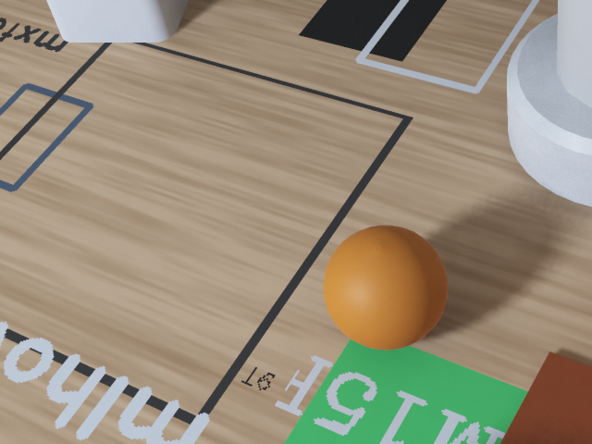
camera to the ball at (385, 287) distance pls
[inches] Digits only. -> 13.8
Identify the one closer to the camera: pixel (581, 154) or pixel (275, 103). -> pixel (581, 154)
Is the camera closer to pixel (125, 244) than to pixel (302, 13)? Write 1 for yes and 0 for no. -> 1
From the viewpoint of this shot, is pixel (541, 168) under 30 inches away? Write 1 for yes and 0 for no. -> 1
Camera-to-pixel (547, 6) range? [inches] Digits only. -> 19.1
